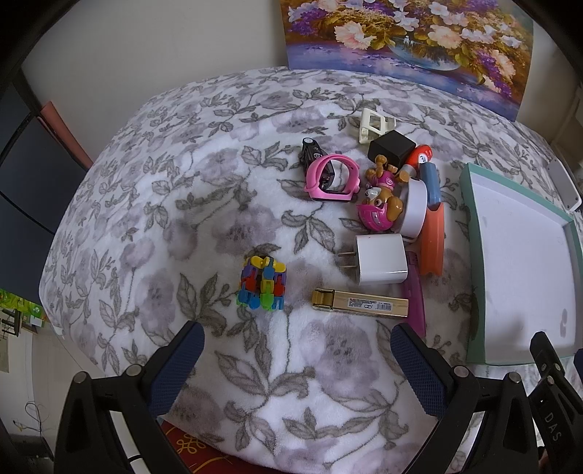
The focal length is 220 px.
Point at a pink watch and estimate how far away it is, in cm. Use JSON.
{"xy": [314, 171], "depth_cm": 19.2}
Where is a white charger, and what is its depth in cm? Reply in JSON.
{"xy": [379, 254], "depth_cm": 17.5}
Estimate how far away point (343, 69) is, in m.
0.359
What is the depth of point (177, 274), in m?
0.219
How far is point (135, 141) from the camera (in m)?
0.363
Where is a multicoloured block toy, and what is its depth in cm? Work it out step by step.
Pixel: (262, 287)
Opposite edges: (240, 281), (284, 285)
Apparent size = √((284 - 240)² + (285 - 281)²) = 44 px
Actual size ≈ 3.6 cm
Depth = focal length · actual size / apparent size = 220 · 3.6 / 44 = 18.0 cm
